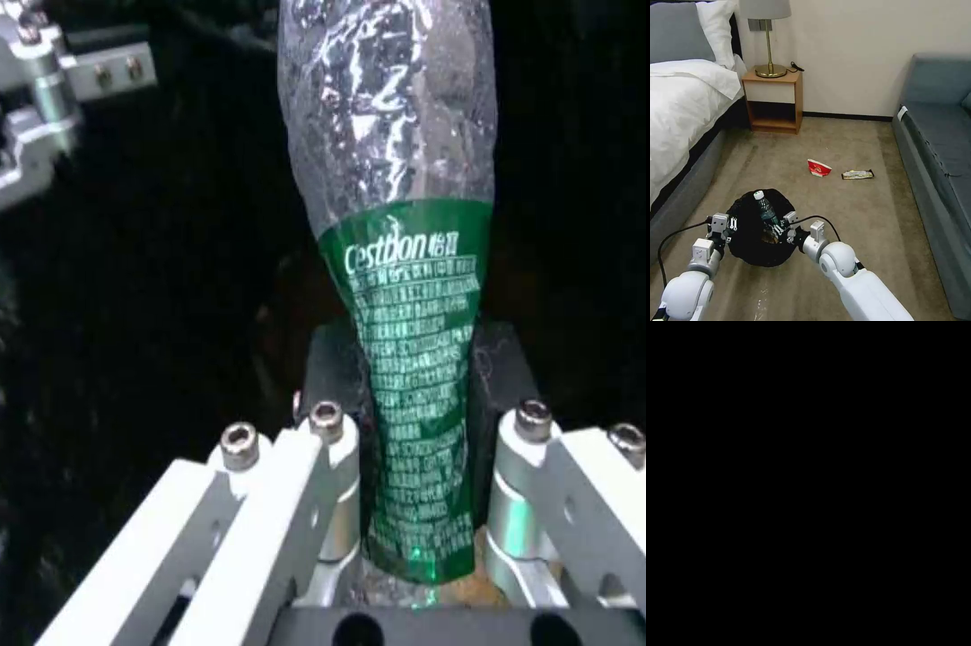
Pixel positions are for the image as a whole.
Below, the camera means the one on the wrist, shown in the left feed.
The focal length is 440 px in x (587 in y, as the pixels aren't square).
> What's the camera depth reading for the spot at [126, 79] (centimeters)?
17.0 cm
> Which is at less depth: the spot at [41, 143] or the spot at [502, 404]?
the spot at [502, 404]
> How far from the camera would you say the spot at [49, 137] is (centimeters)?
14.9 cm
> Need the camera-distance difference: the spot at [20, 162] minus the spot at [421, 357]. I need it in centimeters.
5.1 cm
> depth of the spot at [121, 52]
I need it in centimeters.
16.8 cm
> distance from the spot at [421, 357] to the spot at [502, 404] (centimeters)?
1.9 cm
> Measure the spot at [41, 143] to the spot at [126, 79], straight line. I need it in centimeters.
3.7 cm
